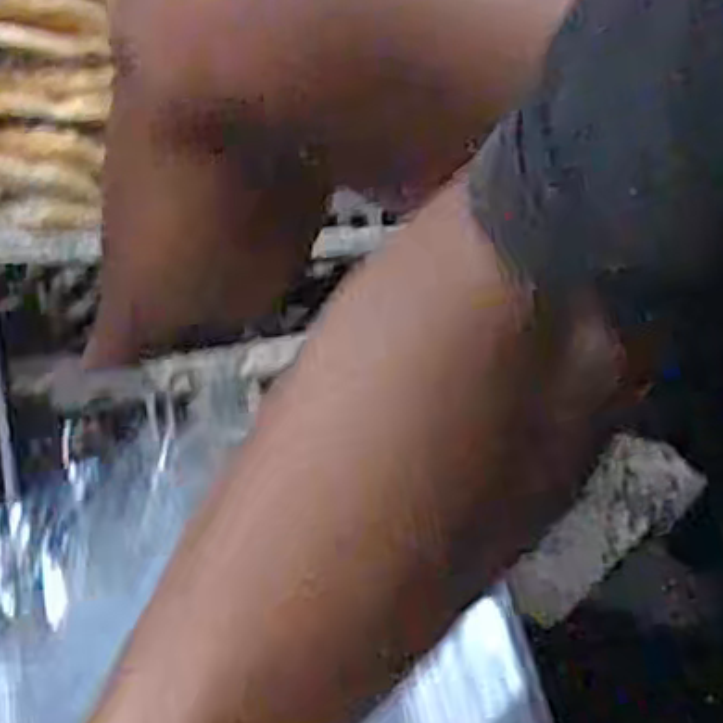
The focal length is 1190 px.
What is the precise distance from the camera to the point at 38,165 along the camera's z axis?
0.753 m

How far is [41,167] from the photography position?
753 mm

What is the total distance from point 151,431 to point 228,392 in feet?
0.129

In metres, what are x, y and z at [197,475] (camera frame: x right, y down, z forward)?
(-0.072, 0.049, 0.529)

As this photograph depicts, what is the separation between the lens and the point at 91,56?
807 millimetres

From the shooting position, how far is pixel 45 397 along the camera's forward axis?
518 mm

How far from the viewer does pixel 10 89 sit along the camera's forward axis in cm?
77.7

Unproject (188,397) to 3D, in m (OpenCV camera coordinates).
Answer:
(-0.078, 0.016, 0.537)

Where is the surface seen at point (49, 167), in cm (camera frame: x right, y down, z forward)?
(-20.3, -12.5, 75.4)

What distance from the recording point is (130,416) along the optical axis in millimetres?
530

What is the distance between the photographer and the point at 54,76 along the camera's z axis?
79.2 cm

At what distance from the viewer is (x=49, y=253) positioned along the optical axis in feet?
2.176

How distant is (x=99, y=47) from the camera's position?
811 mm

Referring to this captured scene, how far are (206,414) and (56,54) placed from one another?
0.381 meters
